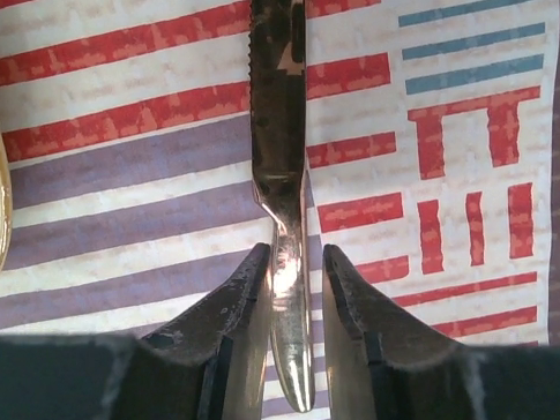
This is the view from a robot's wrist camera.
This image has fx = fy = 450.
Please tell me the depth of point (442, 302) as seen from the camera. I need it in inches.
7.3
I'd like the distance from the camera to the blade seen at (281, 97). I need it in inches.
5.9
Give the depth of point (105, 257) relative to the camera. I need it in inches.
7.1
Compared with point (486, 13), is point (238, 205) closer to the camera?
Nope.
For this image, determine the depth of point (403, 283). I need it in inches.
7.2
The blade seen at (281, 97) to point (486, 13), how far (inches)?
2.9
